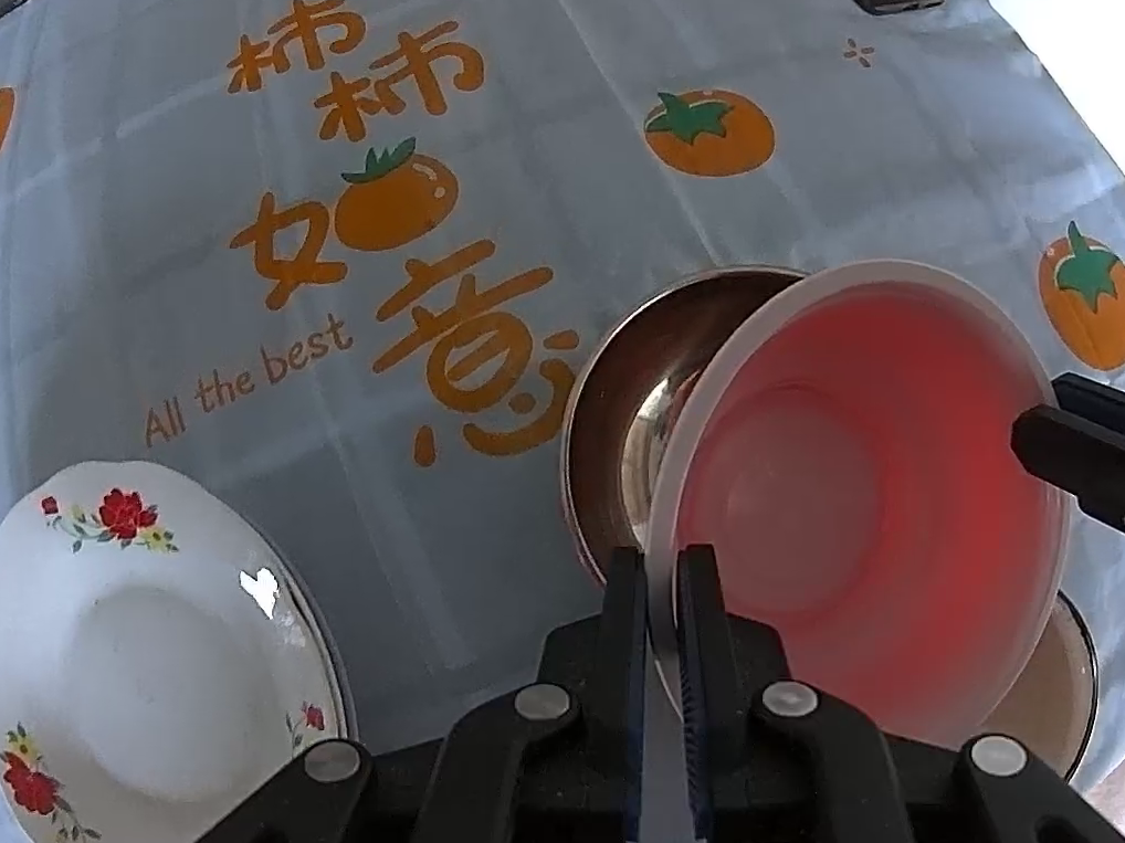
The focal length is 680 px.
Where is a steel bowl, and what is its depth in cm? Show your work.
Pixel: (645, 382)
Edge pixels: (569, 526), (726, 270)
Span in the image = √((726 − 569)² + (526 − 270)²) = 300 px
Real span ≈ 9.4 cm
Distance from the camera = focal length × real span / span in the image = 680 × 9.4 / 300 = 21.3 cm
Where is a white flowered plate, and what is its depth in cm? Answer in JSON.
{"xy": [136, 645], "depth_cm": 18.9}
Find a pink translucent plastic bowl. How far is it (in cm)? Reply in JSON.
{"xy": [866, 502], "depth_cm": 18.1}
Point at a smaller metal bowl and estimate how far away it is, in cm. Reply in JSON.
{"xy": [1061, 691], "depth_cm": 20.8}
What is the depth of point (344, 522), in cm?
23.2
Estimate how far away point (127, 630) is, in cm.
19.0
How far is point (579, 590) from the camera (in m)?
0.237
